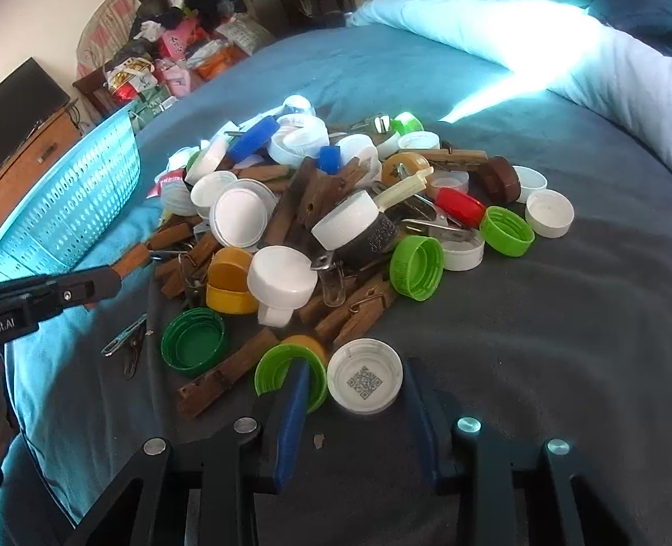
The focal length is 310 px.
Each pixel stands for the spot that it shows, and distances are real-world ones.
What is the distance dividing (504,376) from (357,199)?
95 millimetres

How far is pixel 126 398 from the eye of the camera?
13.8cm

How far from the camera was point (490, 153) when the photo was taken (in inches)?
7.70

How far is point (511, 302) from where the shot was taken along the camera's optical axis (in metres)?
0.12

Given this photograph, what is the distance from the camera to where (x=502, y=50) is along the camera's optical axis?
0.972 feet

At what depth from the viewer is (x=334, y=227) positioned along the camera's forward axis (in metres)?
0.13

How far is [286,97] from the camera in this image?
40.0 cm

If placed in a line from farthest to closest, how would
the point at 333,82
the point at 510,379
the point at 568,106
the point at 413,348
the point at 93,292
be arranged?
the point at 333,82 > the point at 568,106 > the point at 93,292 > the point at 413,348 > the point at 510,379

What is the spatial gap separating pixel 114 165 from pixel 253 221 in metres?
0.27

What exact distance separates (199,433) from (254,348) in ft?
0.17

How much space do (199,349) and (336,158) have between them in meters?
0.13

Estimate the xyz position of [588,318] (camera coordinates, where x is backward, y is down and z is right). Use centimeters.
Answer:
(-10.0, 1.9, 10.9)

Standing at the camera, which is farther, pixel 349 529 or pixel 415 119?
pixel 415 119

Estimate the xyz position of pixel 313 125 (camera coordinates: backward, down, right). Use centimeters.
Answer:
(-18.8, -9.8, -1.6)

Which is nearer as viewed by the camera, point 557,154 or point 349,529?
point 349,529

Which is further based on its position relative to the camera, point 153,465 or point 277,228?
point 277,228

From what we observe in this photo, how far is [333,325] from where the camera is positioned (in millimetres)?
125

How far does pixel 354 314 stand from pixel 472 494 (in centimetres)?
8.8

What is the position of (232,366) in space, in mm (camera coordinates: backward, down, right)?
(-125, 40, -46)

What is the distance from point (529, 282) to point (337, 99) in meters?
0.31

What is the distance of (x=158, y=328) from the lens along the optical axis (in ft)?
0.54

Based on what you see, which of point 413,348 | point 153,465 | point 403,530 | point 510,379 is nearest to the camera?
point 153,465

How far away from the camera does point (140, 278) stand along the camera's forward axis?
20.2cm
